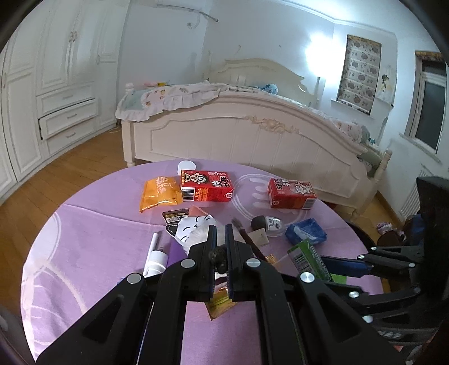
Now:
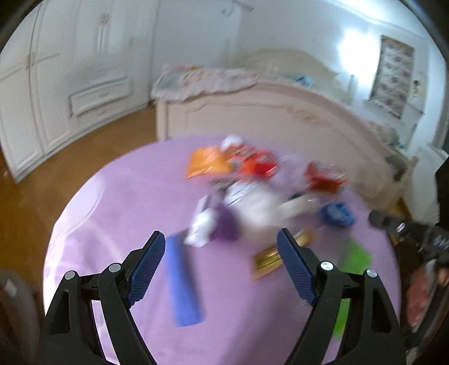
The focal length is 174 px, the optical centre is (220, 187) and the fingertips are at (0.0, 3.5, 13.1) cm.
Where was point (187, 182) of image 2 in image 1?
[141, 215]
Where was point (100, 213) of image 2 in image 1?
[60, 256]
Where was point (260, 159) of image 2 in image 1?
[216, 183]
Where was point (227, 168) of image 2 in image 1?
[180, 197]
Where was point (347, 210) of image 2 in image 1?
[317, 225]
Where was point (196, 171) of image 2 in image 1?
[149, 202]
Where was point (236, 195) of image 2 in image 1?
[182, 233]
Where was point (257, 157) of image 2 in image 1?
[213, 181]
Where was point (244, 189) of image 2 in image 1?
[191, 225]
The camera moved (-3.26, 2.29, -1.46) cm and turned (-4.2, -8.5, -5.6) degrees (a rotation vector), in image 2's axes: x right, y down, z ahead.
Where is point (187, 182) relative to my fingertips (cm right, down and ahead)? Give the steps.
Match in image 1: (141, 215)
Lens distortion: too large to triangulate
Depth ~ 26.2 cm
Right of the camera ~ -5.2 cm
Down from the camera ~ -0.8 cm
Offset = (right, down, depth) - fingertips = (-5.2, -0.8, 26.2) - (0.0, 3.5, 13.1) = (-5.2, -4.3, 13.1) cm
Is that point where the fingertips would close? no
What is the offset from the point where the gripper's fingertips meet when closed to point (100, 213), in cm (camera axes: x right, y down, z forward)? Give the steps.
Match in image 1: (60, 256)
Lens distortion: too large to triangulate
Depth ~ 18.6 cm
Right of the camera ~ -15.7 cm
Down from the camera ~ 3.4 cm
Offset = (right, down, depth) - fingertips = (-15.7, 3.4, 18.6) - (0.0, 3.5, 13.1) = (-15.7, -0.1, 5.5) cm
Is that point where the fingertips would close? no
